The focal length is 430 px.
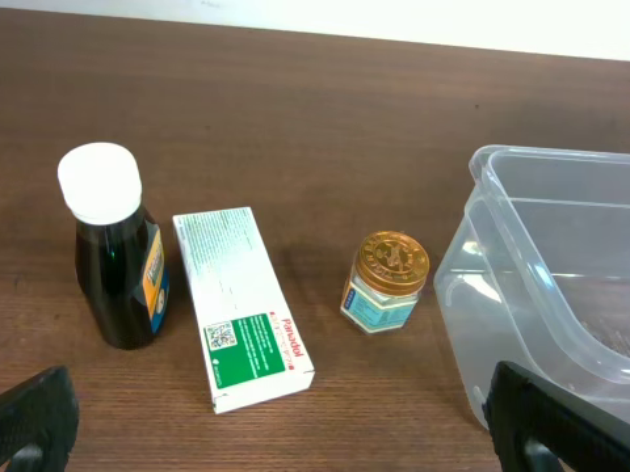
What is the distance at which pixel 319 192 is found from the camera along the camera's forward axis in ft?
1.13

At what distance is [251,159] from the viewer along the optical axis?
14.15 inches

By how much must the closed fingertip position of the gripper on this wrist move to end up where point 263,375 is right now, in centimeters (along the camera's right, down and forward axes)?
(-1.8, 3.3, 10.9)

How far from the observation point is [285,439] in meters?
0.21

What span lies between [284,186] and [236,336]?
0.516 feet

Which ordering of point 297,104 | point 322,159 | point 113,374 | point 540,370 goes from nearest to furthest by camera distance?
point 540,370
point 113,374
point 322,159
point 297,104

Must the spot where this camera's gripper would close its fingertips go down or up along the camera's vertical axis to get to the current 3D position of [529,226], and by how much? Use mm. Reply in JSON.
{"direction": "up", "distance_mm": 40}

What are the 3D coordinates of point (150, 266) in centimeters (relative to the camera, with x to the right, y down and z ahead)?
(-8.2, 1.5, 20.5)

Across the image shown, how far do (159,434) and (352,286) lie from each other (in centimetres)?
12.6

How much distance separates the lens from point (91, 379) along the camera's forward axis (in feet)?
0.70

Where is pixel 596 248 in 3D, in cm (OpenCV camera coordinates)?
(18.6, 0.8, 29.4)

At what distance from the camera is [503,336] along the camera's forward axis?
0.21 m

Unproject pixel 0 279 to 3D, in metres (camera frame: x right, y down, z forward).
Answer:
(-0.190, 0.027, 0.243)

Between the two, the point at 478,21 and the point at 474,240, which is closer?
the point at 474,240

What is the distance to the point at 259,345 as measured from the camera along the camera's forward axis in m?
0.21

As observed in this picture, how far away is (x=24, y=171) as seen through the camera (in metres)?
0.31

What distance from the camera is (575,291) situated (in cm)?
30.8

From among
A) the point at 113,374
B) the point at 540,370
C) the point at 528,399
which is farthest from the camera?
the point at 113,374

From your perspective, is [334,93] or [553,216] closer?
[553,216]

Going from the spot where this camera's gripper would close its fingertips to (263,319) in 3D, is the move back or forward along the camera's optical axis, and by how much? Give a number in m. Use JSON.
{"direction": "forward", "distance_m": 0.127}

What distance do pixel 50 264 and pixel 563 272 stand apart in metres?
0.35

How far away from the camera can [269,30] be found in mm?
553

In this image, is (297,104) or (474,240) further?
(297,104)

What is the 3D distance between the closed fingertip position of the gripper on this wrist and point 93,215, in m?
0.11

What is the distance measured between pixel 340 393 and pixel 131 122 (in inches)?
11.62

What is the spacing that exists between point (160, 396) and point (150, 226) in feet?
0.29

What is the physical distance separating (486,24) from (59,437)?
666 millimetres
